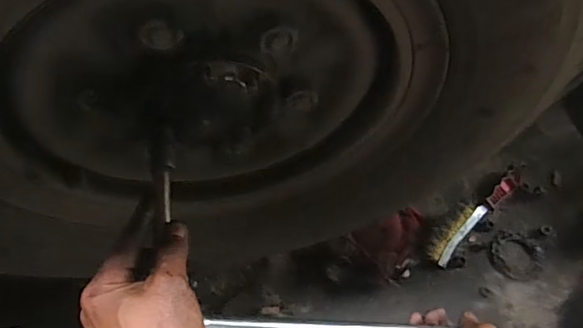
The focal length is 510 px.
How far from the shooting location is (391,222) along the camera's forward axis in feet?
2.709

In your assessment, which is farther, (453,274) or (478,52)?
(453,274)

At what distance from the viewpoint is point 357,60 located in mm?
460

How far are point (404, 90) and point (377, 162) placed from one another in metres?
0.124

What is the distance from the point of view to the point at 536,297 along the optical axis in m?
0.788

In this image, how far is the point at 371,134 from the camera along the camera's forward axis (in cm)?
53.9

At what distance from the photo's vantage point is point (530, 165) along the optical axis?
35.03 inches

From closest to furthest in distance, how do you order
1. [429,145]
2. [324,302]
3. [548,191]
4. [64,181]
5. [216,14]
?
[216,14] → [64,181] → [429,145] → [324,302] → [548,191]

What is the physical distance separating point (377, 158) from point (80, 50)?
0.330 meters

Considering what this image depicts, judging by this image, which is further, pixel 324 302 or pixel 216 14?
pixel 324 302

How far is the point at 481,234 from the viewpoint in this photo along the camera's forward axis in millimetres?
828

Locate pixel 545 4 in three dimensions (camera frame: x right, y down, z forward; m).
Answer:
(0.173, -0.109, 0.346)

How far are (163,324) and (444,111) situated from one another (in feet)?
1.045

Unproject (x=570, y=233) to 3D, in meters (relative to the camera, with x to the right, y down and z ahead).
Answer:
(0.454, 0.114, 0.822)

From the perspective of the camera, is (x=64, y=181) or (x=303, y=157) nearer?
(x=64, y=181)

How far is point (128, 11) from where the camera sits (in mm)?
361

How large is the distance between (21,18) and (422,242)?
647mm

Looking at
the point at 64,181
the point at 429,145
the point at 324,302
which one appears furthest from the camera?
the point at 324,302

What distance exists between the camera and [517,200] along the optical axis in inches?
34.62

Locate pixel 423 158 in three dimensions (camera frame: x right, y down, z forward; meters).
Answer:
(0.146, -0.006, 0.561)

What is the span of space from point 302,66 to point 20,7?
0.242 metres

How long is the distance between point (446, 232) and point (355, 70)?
0.429 meters

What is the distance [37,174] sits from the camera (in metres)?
0.466
